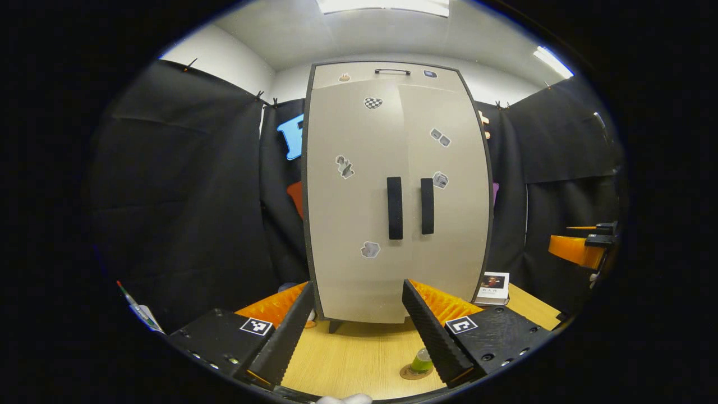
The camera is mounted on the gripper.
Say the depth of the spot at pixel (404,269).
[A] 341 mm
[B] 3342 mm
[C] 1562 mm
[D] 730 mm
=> A
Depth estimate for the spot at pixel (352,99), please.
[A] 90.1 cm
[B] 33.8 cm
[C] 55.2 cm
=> B
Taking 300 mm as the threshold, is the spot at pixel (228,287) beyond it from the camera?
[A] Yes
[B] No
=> A
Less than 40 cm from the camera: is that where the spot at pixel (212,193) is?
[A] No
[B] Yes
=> A
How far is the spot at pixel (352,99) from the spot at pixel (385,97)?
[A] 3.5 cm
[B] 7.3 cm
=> B
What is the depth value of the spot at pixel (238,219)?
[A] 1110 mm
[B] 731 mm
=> B
